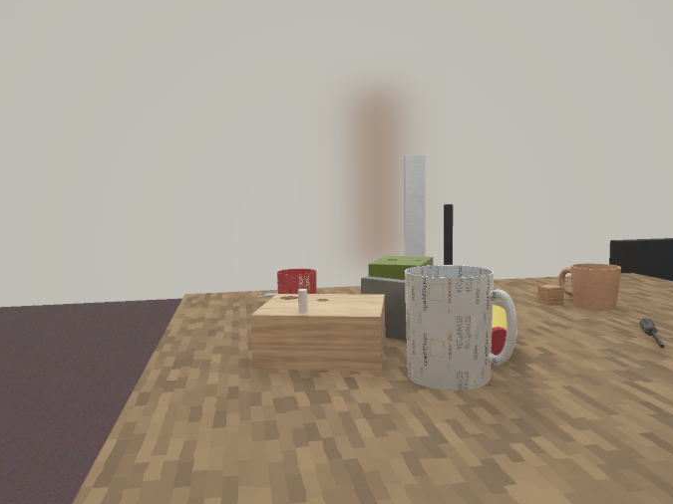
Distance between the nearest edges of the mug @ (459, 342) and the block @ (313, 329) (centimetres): 2.9
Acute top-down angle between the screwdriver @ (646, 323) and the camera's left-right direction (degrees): 69
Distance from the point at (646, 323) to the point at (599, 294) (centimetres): 14.7
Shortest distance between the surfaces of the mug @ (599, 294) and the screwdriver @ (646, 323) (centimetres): 11.4
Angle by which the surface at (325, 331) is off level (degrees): 90
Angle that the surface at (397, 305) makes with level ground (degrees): 90
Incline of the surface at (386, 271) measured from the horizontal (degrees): 90
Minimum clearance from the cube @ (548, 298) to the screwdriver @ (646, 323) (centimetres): 17.2
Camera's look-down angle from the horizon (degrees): 6
